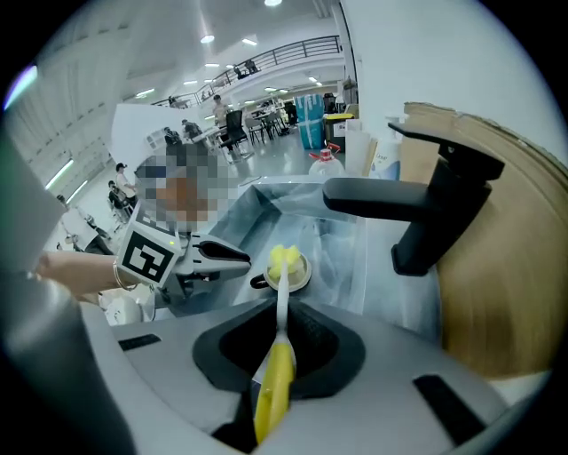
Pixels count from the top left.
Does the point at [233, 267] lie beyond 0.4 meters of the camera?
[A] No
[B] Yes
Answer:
A
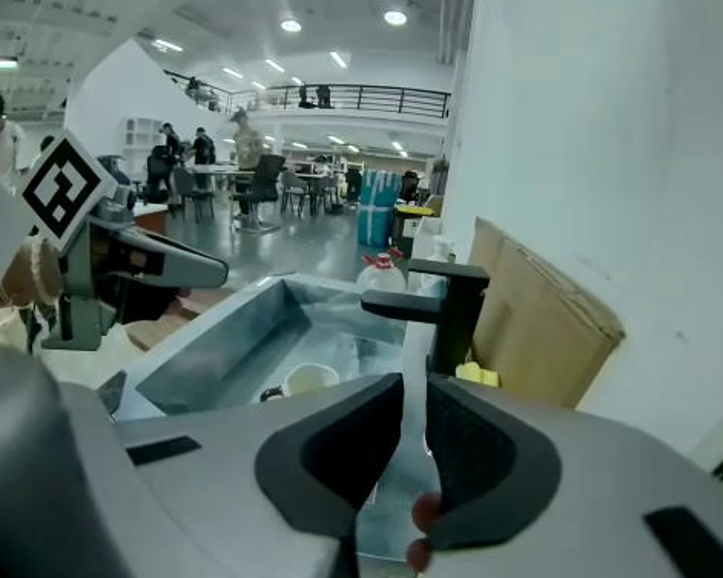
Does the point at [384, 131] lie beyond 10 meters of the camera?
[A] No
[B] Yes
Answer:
A
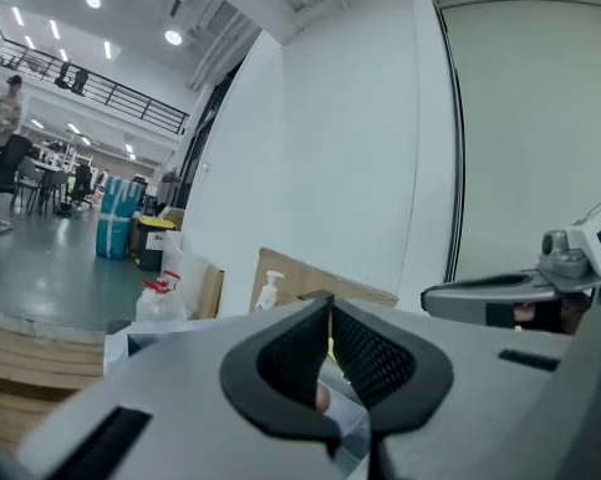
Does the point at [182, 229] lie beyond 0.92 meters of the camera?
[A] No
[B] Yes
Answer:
B
